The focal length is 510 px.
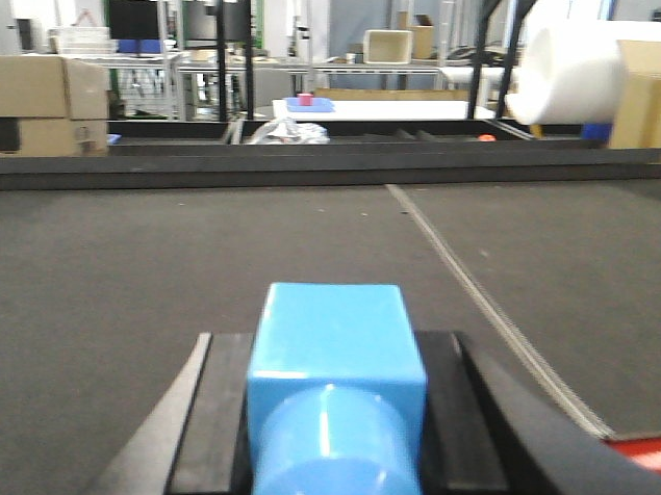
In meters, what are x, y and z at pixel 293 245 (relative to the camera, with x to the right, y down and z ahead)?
(-0.067, -0.003, 0.920)

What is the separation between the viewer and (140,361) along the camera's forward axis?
0.609 m

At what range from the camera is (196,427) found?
0.089 m

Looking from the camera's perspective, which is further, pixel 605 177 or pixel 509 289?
pixel 605 177

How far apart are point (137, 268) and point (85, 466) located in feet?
1.341

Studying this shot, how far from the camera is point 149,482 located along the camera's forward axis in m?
0.078

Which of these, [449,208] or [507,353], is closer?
[507,353]

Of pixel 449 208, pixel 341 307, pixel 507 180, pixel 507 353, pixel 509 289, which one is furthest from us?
pixel 507 180

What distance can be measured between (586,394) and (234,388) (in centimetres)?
57.9

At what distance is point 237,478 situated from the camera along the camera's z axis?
0.264 feet

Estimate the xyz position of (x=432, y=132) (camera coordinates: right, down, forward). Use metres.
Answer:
(0.395, -0.447, 1.999)

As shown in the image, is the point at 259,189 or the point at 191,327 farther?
the point at 259,189

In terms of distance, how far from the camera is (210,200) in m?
1.133

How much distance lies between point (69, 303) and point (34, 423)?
24.7cm

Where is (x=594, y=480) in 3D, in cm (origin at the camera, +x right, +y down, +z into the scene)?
(3.5, 3.1, 7.1)

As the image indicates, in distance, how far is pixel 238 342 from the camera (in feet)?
0.355

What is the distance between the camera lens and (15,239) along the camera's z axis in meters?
0.934

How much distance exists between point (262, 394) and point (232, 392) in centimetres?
1.0

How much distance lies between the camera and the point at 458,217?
106.1 centimetres

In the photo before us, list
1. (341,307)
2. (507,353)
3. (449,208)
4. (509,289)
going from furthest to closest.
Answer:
(449,208) → (509,289) → (507,353) → (341,307)

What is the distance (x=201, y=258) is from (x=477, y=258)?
18.30 inches

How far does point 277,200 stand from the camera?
3.768 feet

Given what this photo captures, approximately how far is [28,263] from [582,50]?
1.546m
